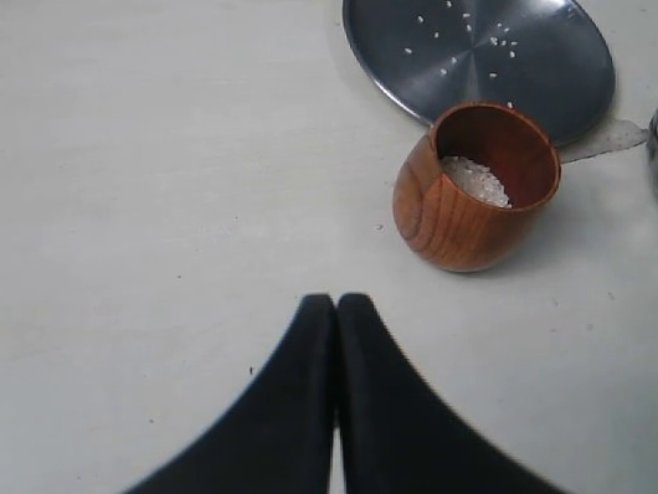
The axial distance from the jaws to the bowl @ (461, 233) is 0.171 m.
Measured sideways from the fingers, the position of the bowl @ (461, 233) is 0.063 m to the right.
